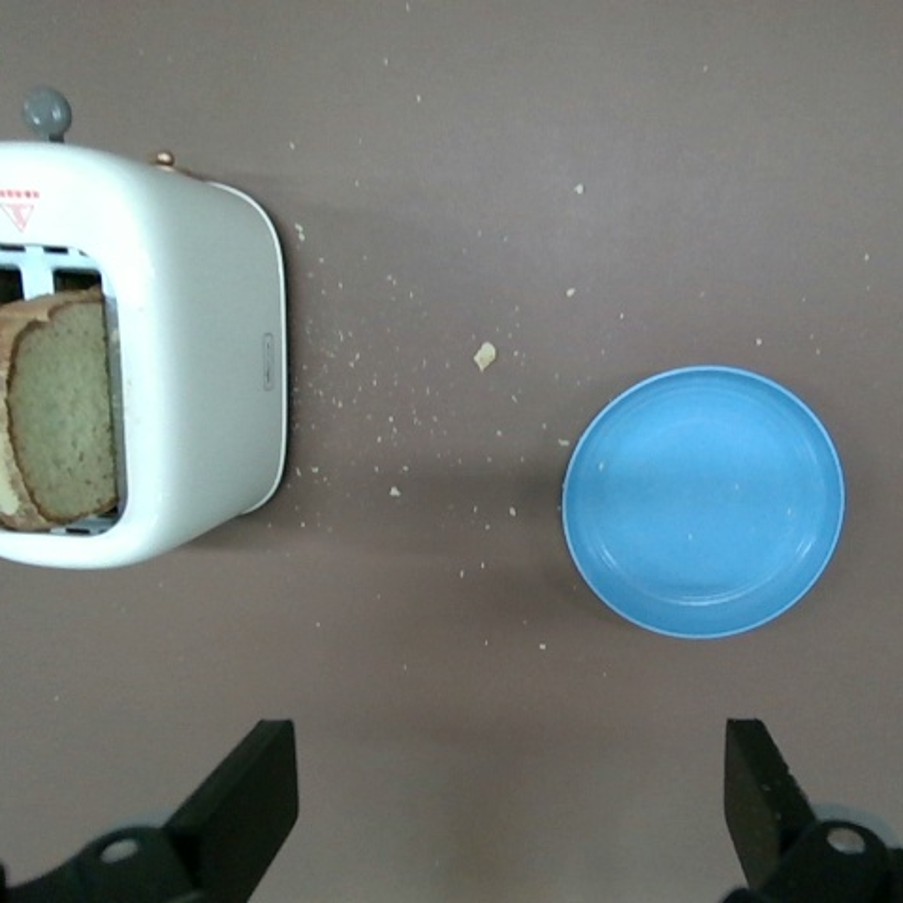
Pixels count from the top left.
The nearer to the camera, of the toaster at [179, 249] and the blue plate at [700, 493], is the toaster.
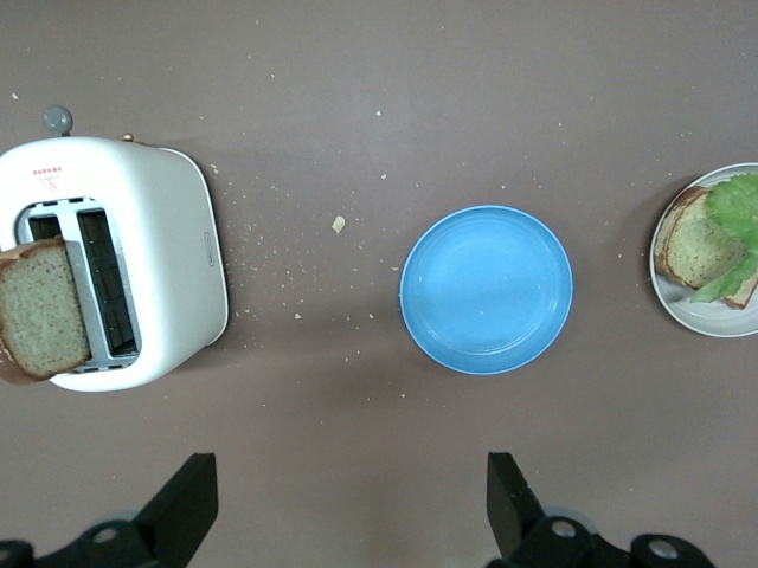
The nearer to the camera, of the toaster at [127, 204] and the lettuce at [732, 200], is the toaster.
